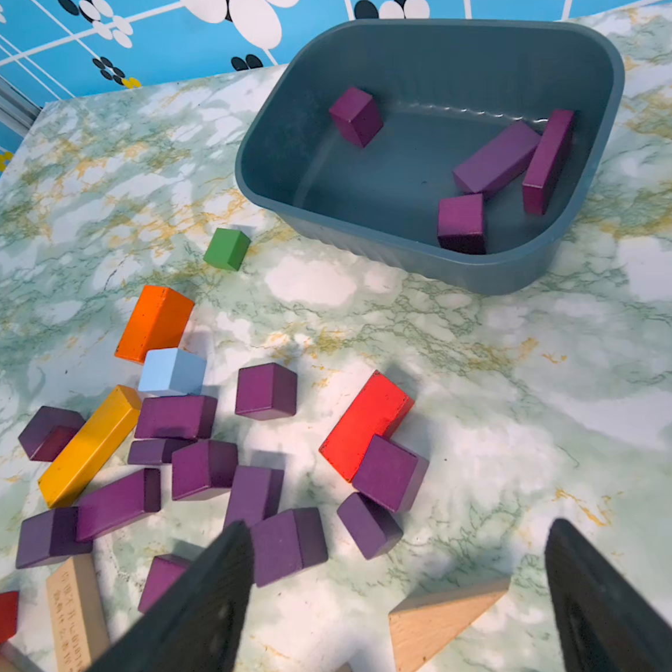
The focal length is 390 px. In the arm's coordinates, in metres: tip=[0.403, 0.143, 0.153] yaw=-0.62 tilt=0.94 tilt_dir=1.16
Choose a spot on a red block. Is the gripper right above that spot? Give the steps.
Red block: at (380, 408)
Where the gripper would land: (458, 529)
Error right in the image ≈ -0.042 m
Error up in the image ≈ 0.064 m
Image right, in the arm's axes = (cos(yaw), sin(yaw)) = (cos(-0.62), sin(-0.62)) = (0.814, -0.581)
Image up, in the arm's axes = (-sin(yaw), cos(yaw)) = (0.581, 0.814)
Move = error right × image right + error up × image up = -0.042 × (0.814, -0.581) + 0.064 × (0.581, 0.814) = (0.003, 0.076) m
New position = tip + move = (0.403, 0.143) + (0.003, 0.076) = (0.406, 0.219) m
Distance to move = √(0.003² + 0.076²) = 0.076 m
Lined up (within 0.02 m)? 0.076 ≥ 0.02, so no
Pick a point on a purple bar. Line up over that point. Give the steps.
Purple bar: at (550, 156)
Where the gripper would land: (458, 529)
Error right in the image ≈ 0.077 m
Error up in the image ≈ 0.201 m
Image right, in the arm's axes = (cos(yaw), sin(yaw)) = (cos(-0.62), sin(-0.62)) = (0.814, -0.581)
Image up, in the arm's axes = (-sin(yaw), cos(yaw)) = (0.581, 0.814)
Move = error right × image right + error up × image up = 0.077 × (0.814, -0.581) + 0.201 × (0.581, 0.814) = (0.179, 0.119) m
New position = tip + move = (0.403, 0.143) + (0.179, 0.119) = (0.582, 0.262) m
Distance to move = √(0.179² + 0.119²) = 0.215 m
Lined up already (within 0.02 m)? 0.215 ≥ 0.02, so no
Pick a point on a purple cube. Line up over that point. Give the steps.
Purple cube: at (291, 548)
Where the gripper would land: (458, 529)
Error right in the image ≈ -0.088 m
Error up in the image ≈ -0.009 m
Image right, in the arm's axes = (cos(yaw), sin(yaw)) = (cos(-0.62), sin(-0.62)) = (0.814, -0.581)
Image up, in the arm's axes = (-sin(yaw), cos(yaw)) = (0.581, 0.814)
Move = error right × image right + error up × image up = -0.088 × (0.814, -0.581) + (-0.009) × (0.581, 0.814) = (-0.077, 0.044) m
New position = tip + move = (0.403, 0.143) + (-0.077, 0.044) = (0.326, 0.187) m
Distance to move = √((-0.077)² + 0.044²) = 0.089 m
Lined up already (within 0.02 m)? 0.089 ≥ 0.02, so no
